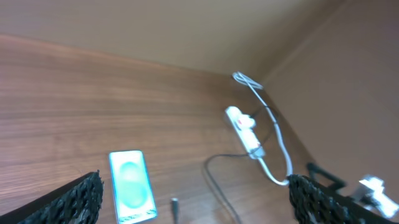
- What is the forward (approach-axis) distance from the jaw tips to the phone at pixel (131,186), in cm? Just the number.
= 22.0
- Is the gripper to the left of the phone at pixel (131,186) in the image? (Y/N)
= N
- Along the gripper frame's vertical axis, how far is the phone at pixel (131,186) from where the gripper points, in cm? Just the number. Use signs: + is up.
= -23.2
